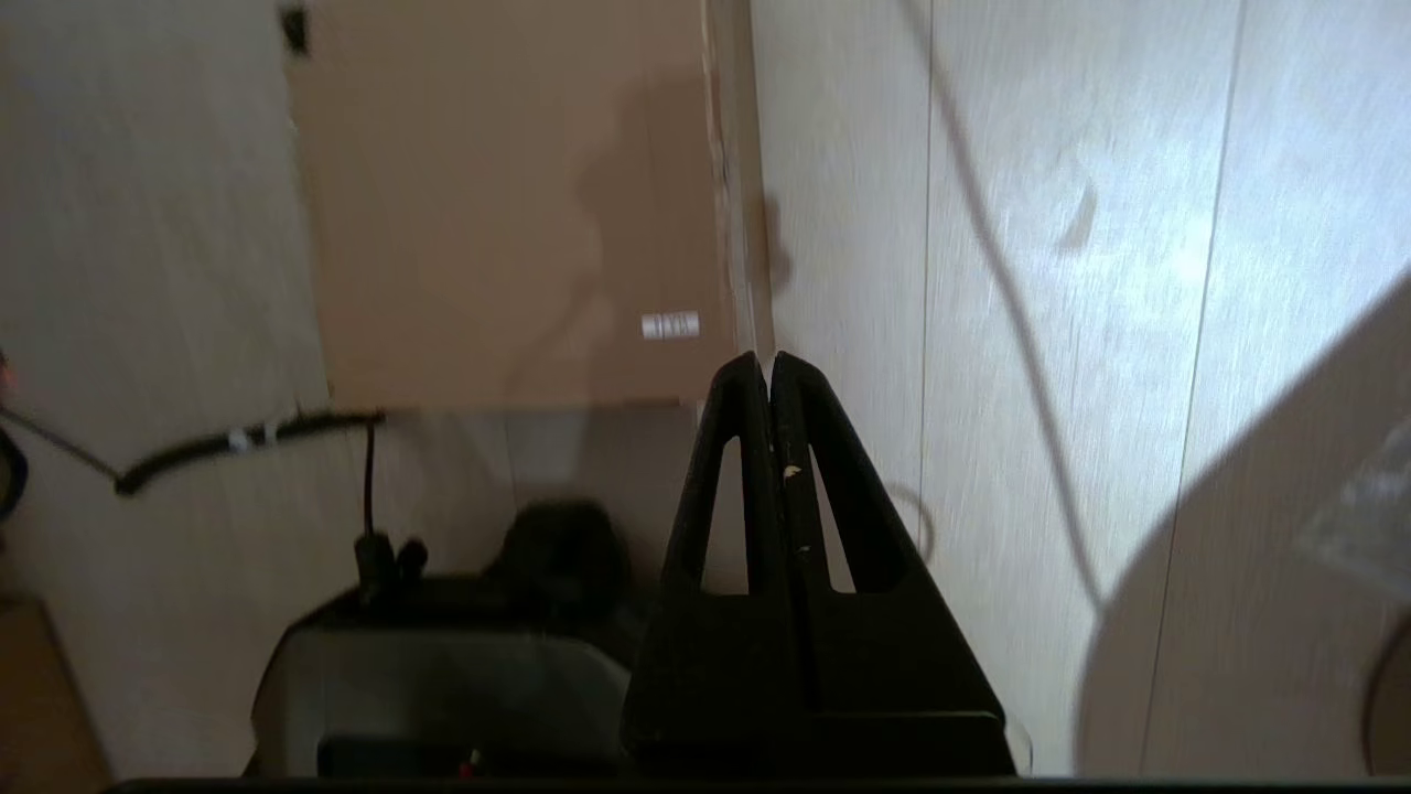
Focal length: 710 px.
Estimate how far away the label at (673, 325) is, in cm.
49.7
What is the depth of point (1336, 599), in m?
0.58
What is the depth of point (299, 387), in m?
0.78
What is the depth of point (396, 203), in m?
0.53
